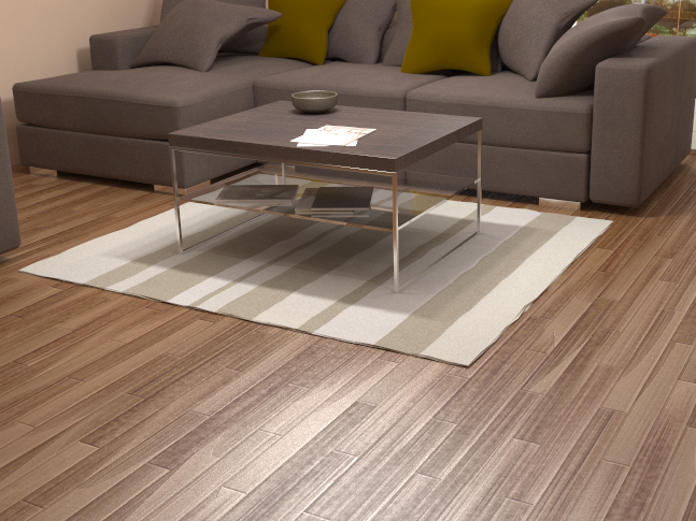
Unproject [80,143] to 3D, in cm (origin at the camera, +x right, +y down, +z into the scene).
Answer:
(-152, -67, 549)

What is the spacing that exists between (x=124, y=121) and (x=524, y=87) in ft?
7.16

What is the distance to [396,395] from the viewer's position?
9.87 ft

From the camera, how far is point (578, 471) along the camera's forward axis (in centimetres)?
257

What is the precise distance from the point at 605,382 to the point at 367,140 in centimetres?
145

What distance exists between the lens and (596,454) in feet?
8.67

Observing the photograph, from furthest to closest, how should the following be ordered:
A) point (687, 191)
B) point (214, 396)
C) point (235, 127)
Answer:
point (687, 191) → point (235, 127) → point (214, 396)

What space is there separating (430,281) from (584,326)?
2.32 feet

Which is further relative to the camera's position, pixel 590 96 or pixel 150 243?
pixel 590 96

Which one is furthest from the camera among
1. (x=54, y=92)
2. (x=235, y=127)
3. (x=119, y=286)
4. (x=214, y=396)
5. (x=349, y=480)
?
(x=54, y=92)

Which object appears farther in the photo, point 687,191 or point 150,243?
point 687,191

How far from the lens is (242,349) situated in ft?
11.1

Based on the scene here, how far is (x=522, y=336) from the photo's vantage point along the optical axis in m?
3.39

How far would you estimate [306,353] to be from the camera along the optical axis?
332 centimetres

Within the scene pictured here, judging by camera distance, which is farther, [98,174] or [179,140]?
[98,174]

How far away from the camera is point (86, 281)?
4.03 metres

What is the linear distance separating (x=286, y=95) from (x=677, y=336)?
286cm

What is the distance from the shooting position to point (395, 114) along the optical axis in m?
4.42

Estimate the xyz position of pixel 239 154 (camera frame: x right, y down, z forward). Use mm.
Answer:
(-451, -444, 3981)

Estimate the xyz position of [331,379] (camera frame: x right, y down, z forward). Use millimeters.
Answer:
(-51, 388, 3130)

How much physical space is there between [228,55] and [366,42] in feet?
3.22

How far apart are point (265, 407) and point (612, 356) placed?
118 centimetres

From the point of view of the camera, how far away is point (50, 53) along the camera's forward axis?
6.13 m
